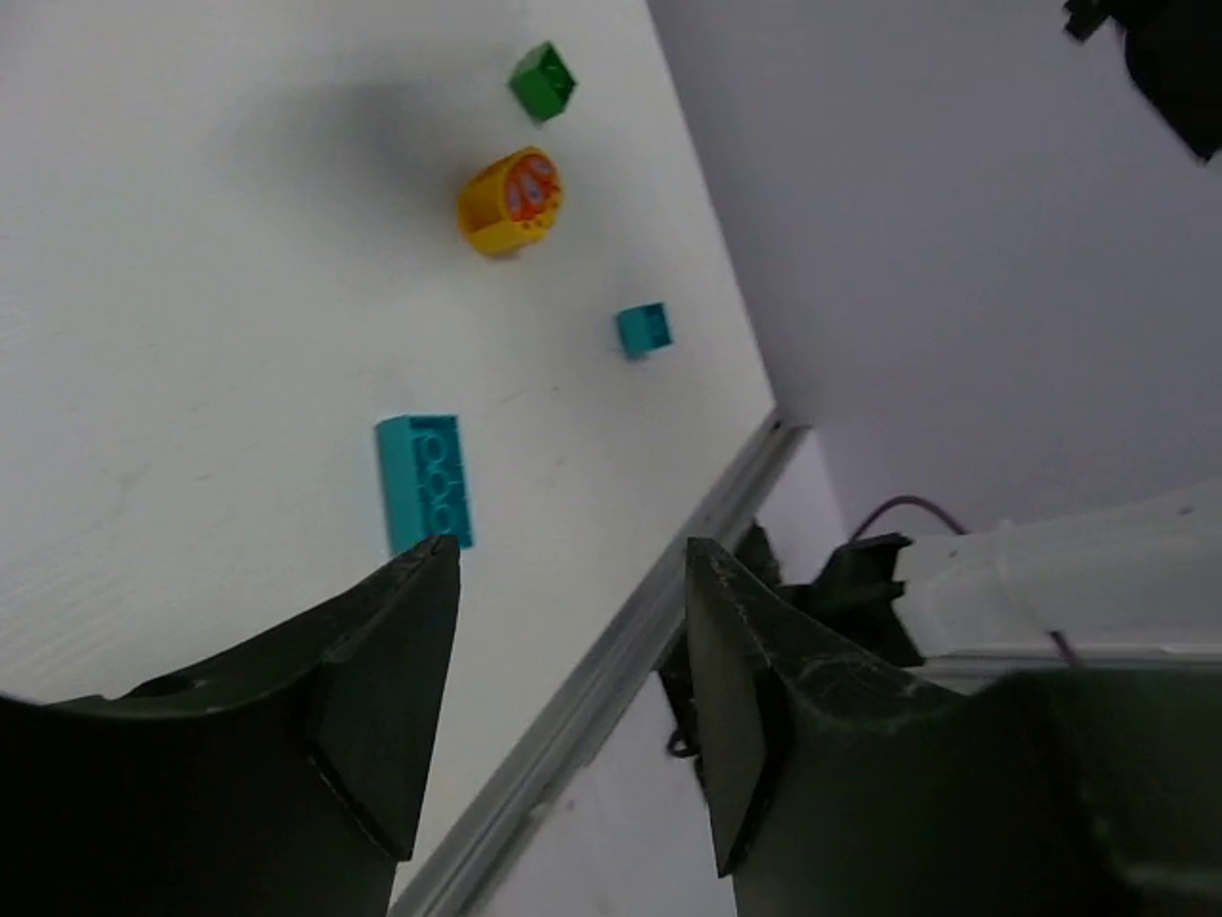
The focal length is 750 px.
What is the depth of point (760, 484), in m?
0.672
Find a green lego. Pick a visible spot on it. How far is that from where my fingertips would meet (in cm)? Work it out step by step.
Where the fingertips would meet: at (569, 550), depth ≈ 14.9 cm
Green lego: at (541, 81), depth ≈ 44.6 cm
Ahead = object depth − fingertip depth = 44.6 − 14.9 = 29.7 cm
Right of the fingertips ≈ -2.8 cm
Down from the fingertips ≈ -24.7 cm
Distance = √(ahead² + right² + down²) = √(29.7² + (-2.8)² + (-24.7)²) = 38.7 cm
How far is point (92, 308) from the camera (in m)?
0.252
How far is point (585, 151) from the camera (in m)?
0.512
